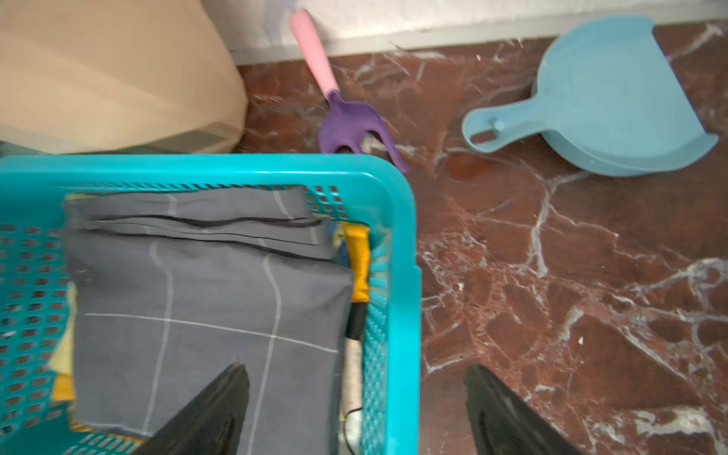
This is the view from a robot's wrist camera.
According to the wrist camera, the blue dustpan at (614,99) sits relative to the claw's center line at 83 mm up.
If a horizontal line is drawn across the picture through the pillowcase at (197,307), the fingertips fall below it.
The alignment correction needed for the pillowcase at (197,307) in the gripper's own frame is 132 mm to the left and 59 mm down.
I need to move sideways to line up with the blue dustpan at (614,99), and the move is 234 mm to the right.
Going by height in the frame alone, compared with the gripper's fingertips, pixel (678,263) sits higher.
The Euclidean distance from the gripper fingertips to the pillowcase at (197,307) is 173 mm.
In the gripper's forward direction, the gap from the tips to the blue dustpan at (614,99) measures 199 mm.
